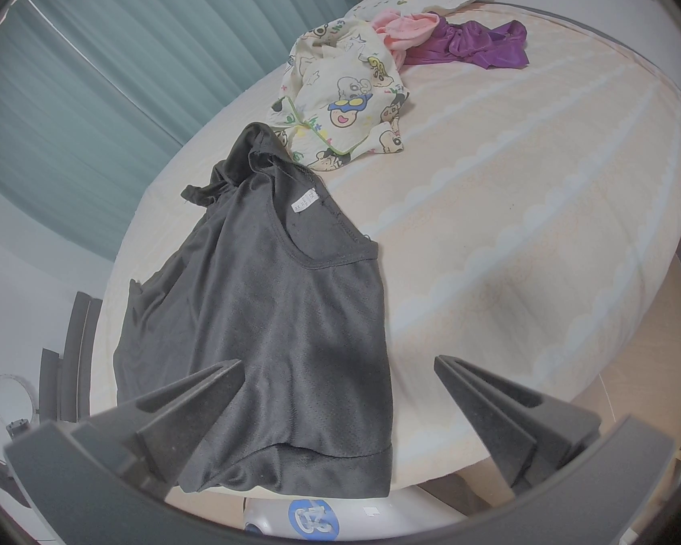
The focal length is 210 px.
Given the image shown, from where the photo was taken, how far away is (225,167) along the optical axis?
232 mm

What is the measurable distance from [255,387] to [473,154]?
0.274m

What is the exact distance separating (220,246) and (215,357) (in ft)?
0.443

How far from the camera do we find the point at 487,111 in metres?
0.162

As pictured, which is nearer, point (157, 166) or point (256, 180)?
point (256, 180)

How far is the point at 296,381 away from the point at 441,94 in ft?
1.155

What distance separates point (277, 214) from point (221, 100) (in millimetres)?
1532

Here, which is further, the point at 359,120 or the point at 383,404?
the point at 359,120

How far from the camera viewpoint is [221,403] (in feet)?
0.228

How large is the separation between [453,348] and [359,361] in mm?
59

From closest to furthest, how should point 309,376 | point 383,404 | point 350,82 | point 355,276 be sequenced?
1. point 383,404
2. point 309,376
3. point 355,276
4. point 350,82

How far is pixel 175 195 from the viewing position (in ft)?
1.576

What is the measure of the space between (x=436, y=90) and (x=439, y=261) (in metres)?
0.253

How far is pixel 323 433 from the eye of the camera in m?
0.117

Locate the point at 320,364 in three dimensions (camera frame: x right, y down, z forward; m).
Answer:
(-0.013, 0.062, 0.135)

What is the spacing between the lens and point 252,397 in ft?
0.473

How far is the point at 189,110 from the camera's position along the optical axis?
960 millimetres

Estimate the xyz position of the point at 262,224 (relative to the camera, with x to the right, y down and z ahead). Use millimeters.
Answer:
(-89, -54, 224)

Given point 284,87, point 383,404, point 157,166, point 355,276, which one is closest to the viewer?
point 383,404

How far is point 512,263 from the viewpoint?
11.5cm

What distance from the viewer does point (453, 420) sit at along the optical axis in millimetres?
101

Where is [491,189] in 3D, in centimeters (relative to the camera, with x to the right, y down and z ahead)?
(12.1, -6.4, 13.7)

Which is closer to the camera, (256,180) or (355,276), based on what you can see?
(355,276)
